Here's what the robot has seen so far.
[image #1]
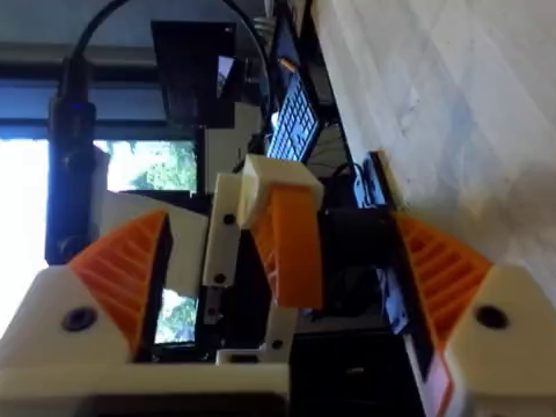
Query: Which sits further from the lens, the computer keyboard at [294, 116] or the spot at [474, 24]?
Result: computer keyboard at [294, 116]
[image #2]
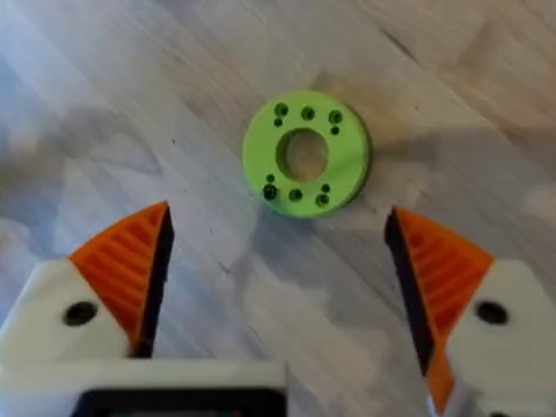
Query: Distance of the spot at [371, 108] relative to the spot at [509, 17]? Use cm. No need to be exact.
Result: 10
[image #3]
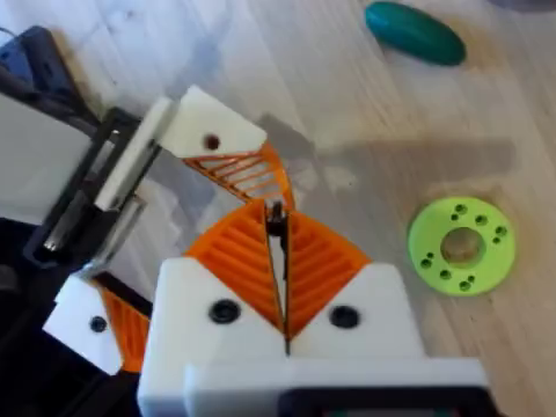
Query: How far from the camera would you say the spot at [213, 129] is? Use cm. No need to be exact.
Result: 23
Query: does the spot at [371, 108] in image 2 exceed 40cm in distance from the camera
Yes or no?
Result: no
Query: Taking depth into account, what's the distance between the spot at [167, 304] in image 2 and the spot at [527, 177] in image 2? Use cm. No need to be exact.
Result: 28
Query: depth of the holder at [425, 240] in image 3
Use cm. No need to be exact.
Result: 38
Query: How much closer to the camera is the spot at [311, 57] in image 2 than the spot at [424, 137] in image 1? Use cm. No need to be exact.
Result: 9
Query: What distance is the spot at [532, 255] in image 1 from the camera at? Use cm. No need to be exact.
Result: 26
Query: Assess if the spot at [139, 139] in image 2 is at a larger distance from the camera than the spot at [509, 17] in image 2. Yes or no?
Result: yes
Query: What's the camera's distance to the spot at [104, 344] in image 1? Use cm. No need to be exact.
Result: 12
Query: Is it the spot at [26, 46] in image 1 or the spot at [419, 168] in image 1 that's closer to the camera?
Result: spot at [419, 168] in image 1
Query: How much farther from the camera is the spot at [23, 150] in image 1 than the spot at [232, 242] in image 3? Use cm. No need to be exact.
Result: 338
